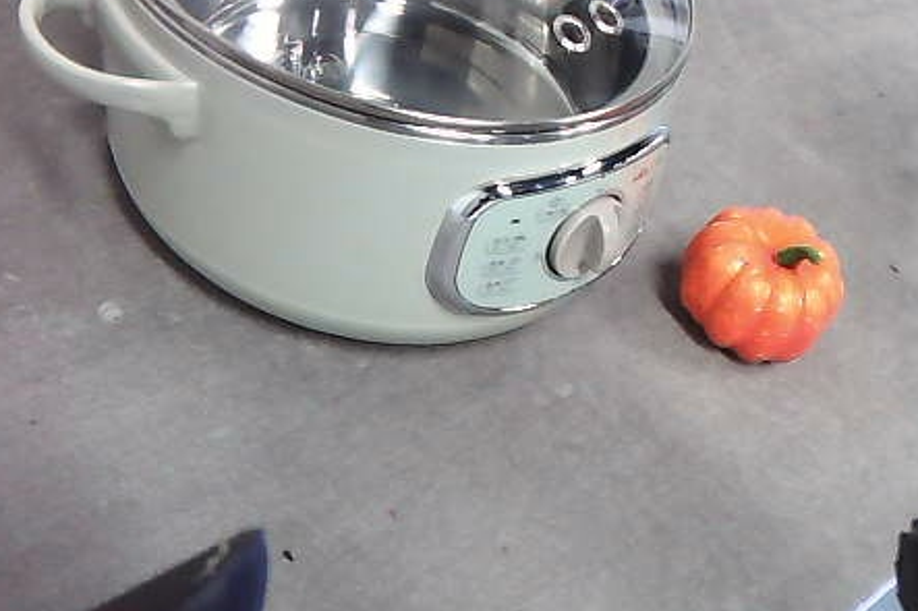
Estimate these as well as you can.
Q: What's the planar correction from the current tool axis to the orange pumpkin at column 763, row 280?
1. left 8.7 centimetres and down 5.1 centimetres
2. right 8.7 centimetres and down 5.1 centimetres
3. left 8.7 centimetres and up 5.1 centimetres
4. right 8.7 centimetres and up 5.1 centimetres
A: 2
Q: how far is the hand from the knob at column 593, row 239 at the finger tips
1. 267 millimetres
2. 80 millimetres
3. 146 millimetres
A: 1
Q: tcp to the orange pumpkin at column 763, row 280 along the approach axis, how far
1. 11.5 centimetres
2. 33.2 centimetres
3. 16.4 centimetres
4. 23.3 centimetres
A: 2
